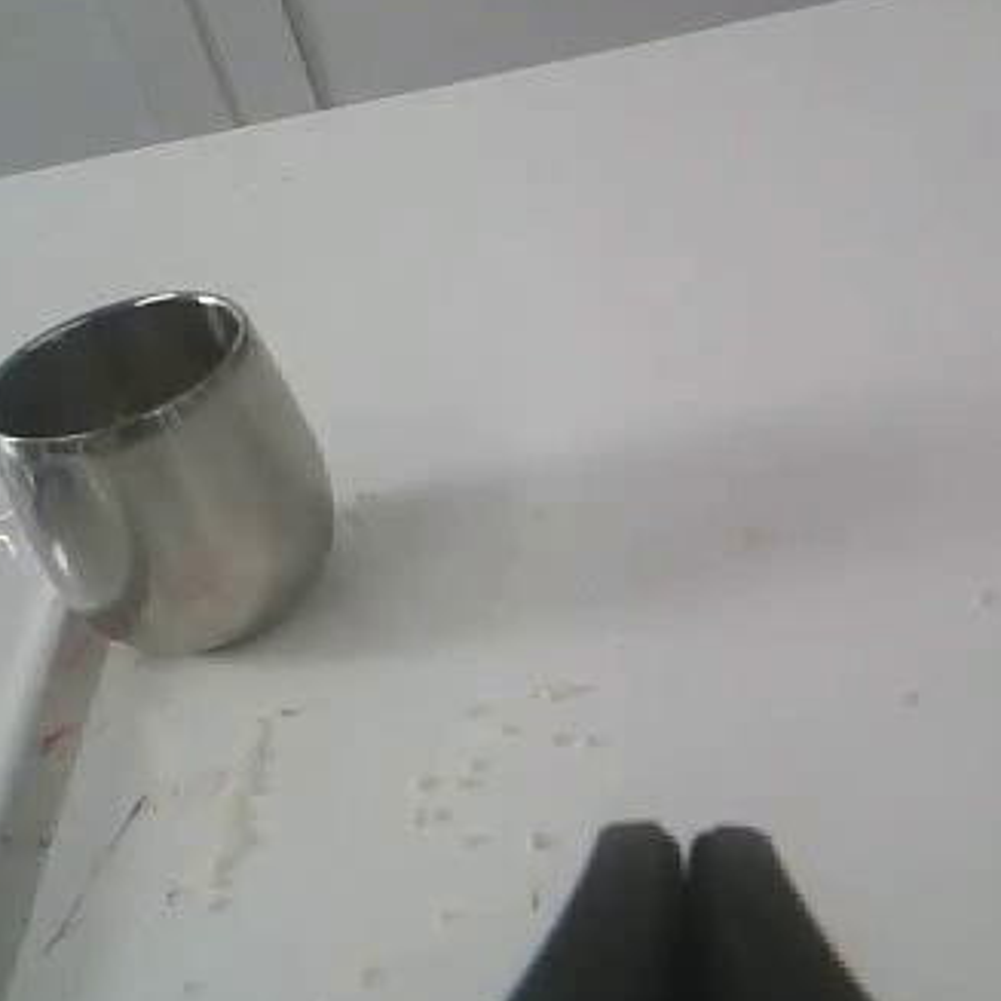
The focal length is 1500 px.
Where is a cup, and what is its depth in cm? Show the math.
Pixel: (160, 463)
Edge pixels: (84, 313), (246, 636)
Apparent span = √((246 − 84)² + (636 − 313)²) = 361 px
Real span ≈ 9.7 cm
Distance from the camera = focal length × real span ÷ apparent span = 1500 × 9.7 ÷ 361 = 40.3 cm
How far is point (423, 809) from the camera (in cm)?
35.8
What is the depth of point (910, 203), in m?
0.560
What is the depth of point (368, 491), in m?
0.470
